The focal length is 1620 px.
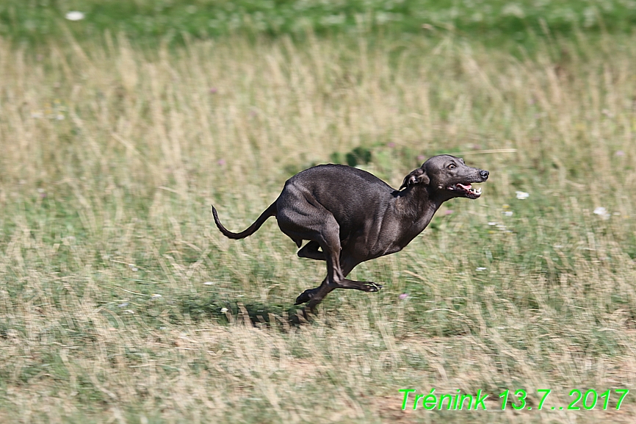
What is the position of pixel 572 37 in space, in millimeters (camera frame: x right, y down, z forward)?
(3307, -2271, 21109)

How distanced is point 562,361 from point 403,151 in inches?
273

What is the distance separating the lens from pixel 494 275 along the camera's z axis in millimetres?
11844

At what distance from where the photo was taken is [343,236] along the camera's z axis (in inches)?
408

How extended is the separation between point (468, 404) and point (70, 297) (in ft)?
11.6

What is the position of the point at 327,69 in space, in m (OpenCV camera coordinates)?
(0.11, -1.68, 19.17)

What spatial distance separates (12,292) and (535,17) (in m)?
12.7

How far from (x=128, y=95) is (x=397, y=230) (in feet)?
28.8

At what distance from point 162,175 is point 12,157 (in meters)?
1.73

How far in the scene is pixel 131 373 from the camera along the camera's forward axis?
9.07 m

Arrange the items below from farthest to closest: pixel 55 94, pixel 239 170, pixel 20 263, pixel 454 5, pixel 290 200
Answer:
pixel 454 5 → pixel 55 94 → pixel 239 170 → pixel 20 263 → pixel 290 200

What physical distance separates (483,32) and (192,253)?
392 inches

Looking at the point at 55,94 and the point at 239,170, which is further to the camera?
the point at 55,94

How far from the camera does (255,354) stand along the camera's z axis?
9.54 m

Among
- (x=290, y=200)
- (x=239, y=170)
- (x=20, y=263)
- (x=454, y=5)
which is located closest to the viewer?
(x=290, y=200)

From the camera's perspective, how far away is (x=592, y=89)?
17844 mm

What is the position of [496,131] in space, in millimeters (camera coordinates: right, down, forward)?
(1855, -834, 16922)

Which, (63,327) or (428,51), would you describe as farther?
(428,51)

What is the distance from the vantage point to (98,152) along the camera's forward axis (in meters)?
16.3

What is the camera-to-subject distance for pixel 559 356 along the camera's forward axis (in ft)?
31.5

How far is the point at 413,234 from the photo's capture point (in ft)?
33.1

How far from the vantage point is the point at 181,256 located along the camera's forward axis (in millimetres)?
12656

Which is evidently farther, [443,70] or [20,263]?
[443,70]
